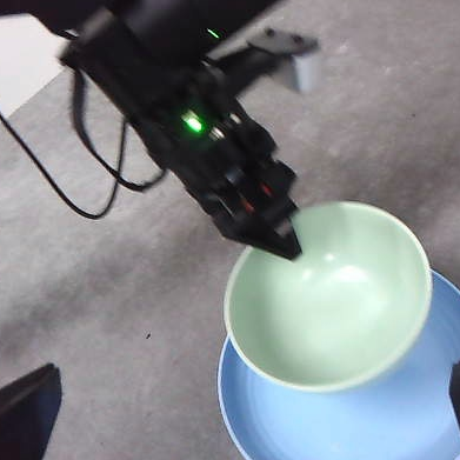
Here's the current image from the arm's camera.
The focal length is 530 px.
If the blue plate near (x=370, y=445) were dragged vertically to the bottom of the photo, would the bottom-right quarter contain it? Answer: yes
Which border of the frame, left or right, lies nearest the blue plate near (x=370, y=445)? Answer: right
